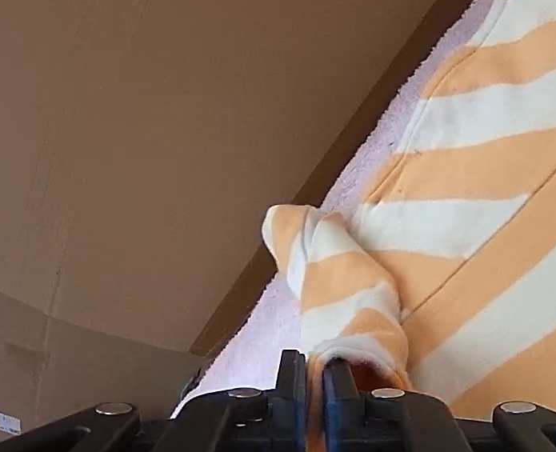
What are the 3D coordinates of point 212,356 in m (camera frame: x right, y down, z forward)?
(-0.063, 0.124, 0.554)

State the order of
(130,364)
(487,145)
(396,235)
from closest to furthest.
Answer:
1. (487,145)
2. (396,235)
3. (130,364)

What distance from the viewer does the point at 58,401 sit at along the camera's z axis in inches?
28.52

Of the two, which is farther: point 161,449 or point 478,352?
point 478,352

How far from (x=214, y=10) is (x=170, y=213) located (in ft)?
0.54

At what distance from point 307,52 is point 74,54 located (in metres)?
0.14

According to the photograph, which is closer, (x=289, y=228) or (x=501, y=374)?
(x=501, y=374)

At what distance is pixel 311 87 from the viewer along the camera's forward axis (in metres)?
0.33

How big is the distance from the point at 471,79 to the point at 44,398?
0.69 meters

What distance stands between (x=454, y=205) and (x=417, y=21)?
0.13 m

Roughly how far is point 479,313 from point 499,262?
0.056 ft

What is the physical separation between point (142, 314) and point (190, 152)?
0.20 m

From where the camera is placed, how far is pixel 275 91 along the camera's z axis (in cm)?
33.8

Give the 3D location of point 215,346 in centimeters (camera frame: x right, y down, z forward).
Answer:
(-5.9, 11.3, 54.6)

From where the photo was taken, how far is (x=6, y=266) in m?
0.49

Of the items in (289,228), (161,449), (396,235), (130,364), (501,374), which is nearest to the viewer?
(161,449)

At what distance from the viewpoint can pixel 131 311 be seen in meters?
0.51

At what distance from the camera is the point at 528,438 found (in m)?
0.08

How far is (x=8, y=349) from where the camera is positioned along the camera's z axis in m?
0.64

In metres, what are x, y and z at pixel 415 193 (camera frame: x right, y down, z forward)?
(0.059, -0.014, 0.251)

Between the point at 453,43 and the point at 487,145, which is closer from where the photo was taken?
the point at 487,145

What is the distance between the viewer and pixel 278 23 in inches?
11.96

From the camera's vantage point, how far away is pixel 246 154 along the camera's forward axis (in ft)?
1.23
